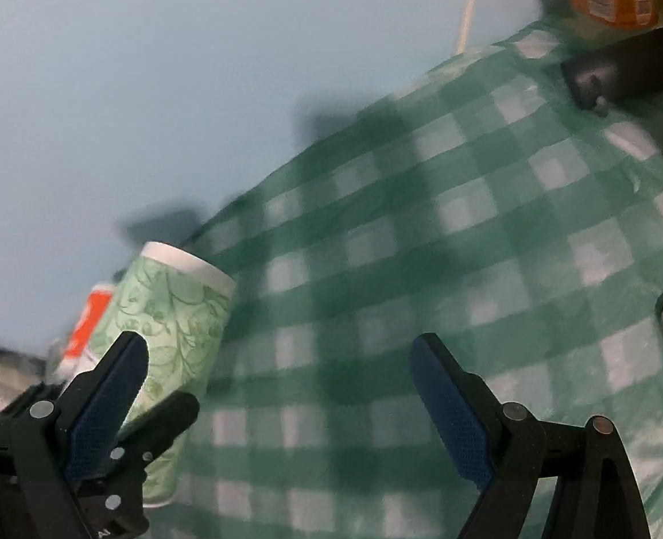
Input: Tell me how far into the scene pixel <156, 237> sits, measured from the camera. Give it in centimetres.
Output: 34.6 cm
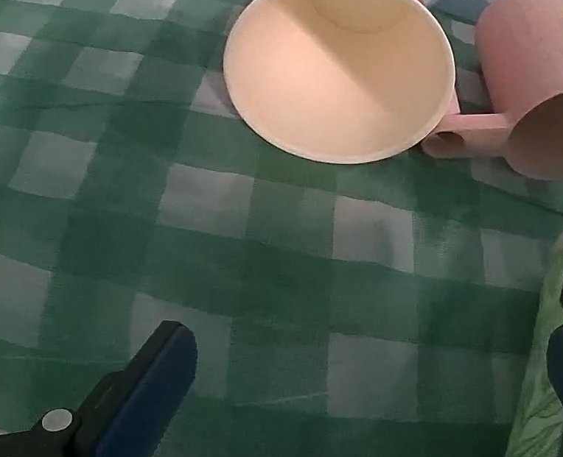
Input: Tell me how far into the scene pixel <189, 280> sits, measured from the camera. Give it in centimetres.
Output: 16.5 cm
